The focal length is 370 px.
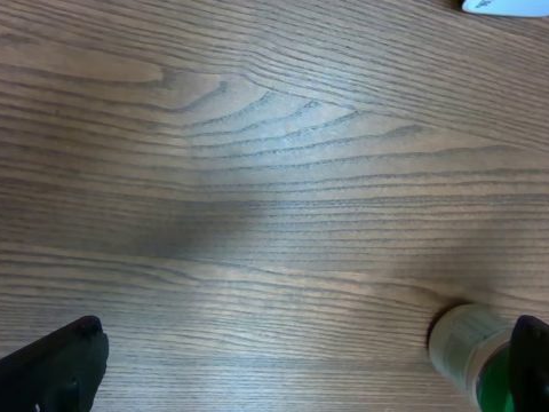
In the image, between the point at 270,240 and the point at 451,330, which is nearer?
the point at 270,240

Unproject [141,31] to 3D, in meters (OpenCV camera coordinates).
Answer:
(-0.080, -0.105, 0.226)

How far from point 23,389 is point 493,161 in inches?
12.72

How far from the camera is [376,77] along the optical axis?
260mm

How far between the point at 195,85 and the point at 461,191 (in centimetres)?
21.6

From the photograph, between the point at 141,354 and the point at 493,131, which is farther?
the point at 493,131

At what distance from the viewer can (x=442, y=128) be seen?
0.28 meters

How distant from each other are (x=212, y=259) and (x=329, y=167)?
10.5 cm

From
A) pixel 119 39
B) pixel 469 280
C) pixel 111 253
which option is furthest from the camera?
pixel 469 280

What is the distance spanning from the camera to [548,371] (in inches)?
2.89

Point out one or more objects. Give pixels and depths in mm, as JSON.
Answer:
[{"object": "small pale bottle", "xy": [467, 342], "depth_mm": 268}]

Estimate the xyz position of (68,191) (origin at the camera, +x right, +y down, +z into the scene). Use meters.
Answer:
(-0.127, -0.009, 0.233)

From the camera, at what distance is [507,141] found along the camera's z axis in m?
0.29

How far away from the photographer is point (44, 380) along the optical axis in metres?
0.07

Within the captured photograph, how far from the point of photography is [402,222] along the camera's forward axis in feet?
0.93

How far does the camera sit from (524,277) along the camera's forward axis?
319 millimetres

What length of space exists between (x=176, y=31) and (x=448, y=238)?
25.1cm

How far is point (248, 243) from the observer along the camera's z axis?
263 mm
